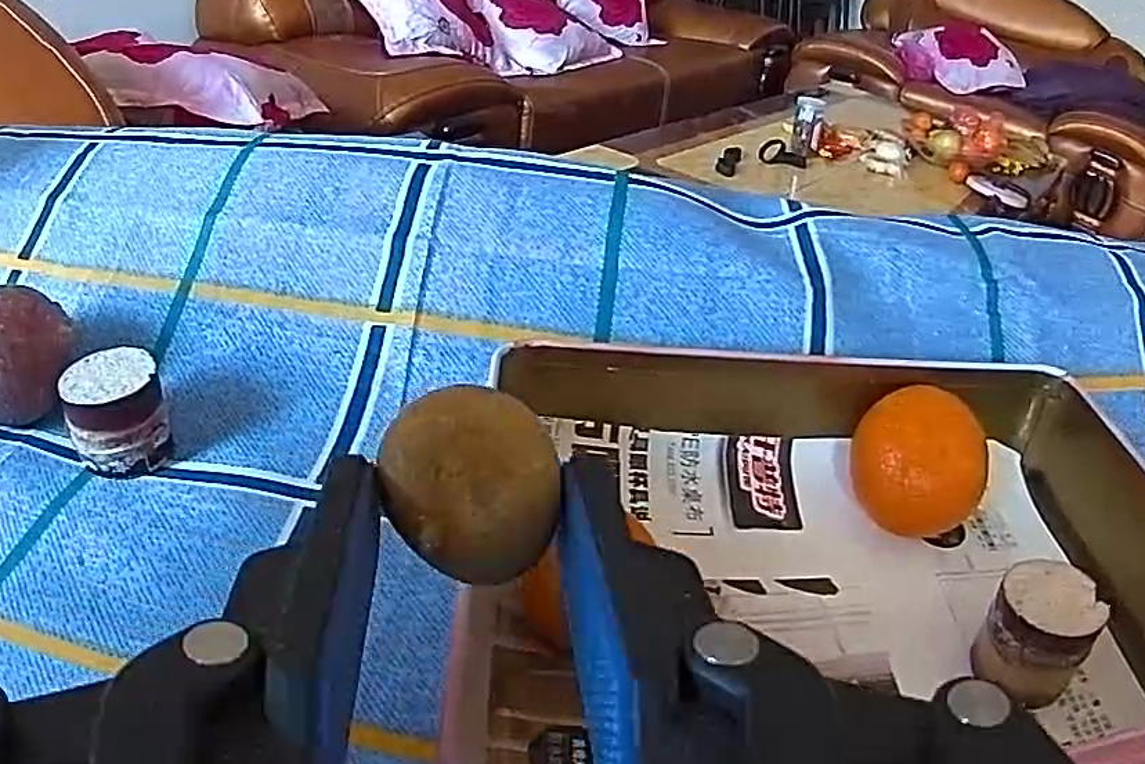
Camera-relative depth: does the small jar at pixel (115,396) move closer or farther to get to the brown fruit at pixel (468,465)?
closer
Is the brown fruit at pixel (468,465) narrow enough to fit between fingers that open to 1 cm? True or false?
false
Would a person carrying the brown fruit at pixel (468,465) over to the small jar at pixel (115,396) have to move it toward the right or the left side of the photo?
left
